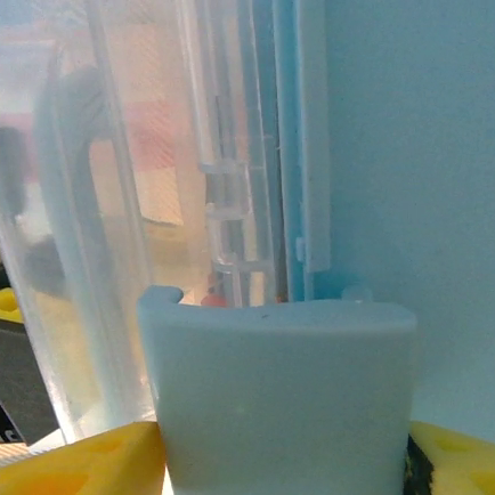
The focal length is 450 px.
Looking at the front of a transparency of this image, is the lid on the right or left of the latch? Left
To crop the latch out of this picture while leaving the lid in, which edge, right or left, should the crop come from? Right
